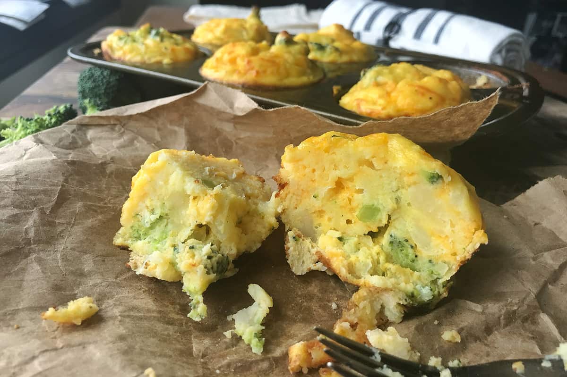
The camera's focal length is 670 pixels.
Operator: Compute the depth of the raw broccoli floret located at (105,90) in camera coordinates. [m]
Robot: 0.364 m or so.
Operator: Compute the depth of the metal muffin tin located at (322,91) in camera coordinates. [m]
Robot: 0.340 m or so.
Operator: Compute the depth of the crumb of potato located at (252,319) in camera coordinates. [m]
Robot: 0.221 m or so.
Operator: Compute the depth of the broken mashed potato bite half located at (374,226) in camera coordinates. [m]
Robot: 0.232 m or so.
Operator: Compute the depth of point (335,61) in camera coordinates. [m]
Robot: 0.390 m or so.
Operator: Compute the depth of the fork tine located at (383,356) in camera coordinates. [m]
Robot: 0.201 m or so.
